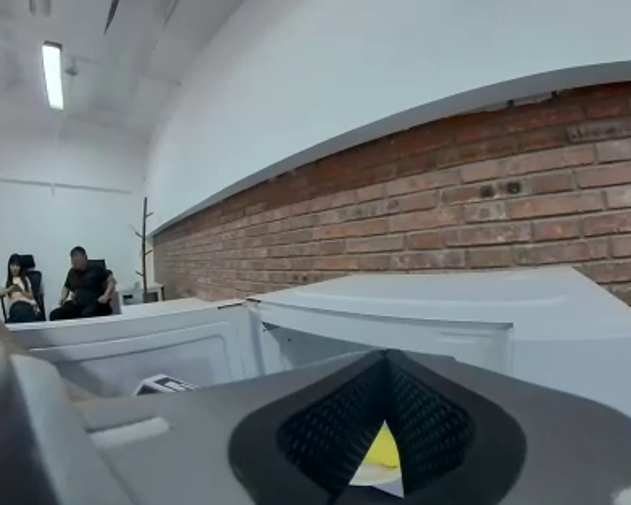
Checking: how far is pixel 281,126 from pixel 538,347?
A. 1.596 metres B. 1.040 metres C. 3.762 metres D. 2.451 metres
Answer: B
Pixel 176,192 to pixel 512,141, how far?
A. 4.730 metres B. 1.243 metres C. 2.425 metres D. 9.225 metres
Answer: C
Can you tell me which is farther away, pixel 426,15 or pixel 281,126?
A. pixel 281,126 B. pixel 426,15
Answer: A
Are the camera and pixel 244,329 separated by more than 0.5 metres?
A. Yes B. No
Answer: B
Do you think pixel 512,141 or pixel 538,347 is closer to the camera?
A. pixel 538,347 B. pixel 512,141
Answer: A
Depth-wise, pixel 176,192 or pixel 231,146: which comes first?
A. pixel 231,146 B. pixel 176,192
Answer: A
